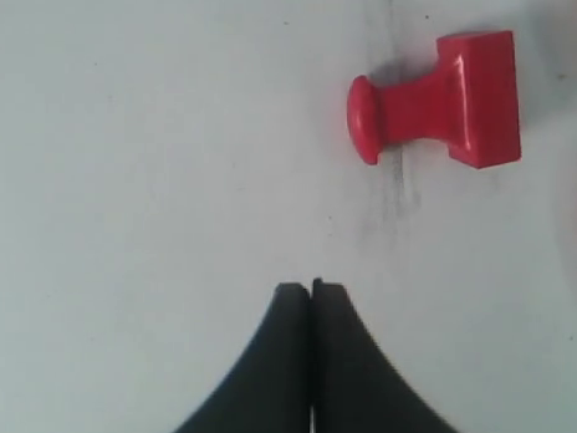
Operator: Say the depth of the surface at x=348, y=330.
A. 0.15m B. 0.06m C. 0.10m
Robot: C
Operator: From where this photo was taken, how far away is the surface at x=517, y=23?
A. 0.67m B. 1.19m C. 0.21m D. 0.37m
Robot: C
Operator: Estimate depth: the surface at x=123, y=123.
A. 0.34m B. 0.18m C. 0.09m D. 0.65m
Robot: B
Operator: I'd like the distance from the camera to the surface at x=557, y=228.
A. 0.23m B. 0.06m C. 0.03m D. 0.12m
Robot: A
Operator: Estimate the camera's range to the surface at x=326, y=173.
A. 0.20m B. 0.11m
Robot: A
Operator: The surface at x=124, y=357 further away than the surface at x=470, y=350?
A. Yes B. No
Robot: B
